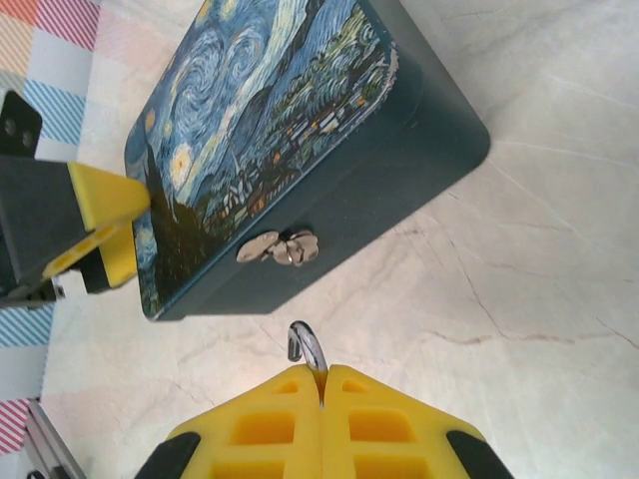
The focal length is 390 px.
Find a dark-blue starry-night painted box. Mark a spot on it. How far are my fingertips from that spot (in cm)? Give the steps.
Where the fingertips would meet: pixel (321, 388), depth ~ 9.3 cm
Dark-blue starry-night painted box: pixel (314, 115), depth ~ 12.7 cm
Forward = object depth - fingertip depth = 12.7 - 9.3 = 3.4 cm
Right of the fingertips ~ -0.2 cm
Down from the fingertips ~ -7.6 cm
Total distance = sqrt(forward**2 + right**2 + down**2) = sqrt(3.4**2 + (-0.2)**2 + (-7.6)**2) = 8.3 cm
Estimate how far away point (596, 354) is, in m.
0.128
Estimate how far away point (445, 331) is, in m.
0.165
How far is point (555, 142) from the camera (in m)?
0.145
